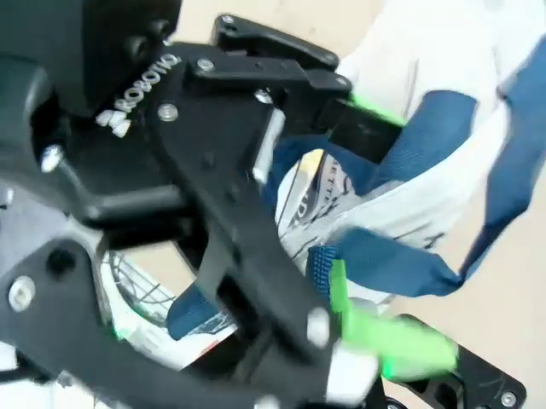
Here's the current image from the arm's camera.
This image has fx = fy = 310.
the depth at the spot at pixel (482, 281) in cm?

roughly 31.0cm

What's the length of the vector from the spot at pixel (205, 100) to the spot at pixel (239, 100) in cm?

roughly 1.2cm

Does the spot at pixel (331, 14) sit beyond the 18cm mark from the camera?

yes

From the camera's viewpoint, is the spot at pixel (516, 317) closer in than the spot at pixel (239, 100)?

no

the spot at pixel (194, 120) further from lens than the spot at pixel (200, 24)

no

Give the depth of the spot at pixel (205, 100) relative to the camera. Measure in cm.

roughly 9.4cm

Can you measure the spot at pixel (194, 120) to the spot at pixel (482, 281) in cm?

roughly 37.5cm

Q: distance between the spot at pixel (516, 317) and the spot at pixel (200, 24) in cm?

roughly 59.8cm

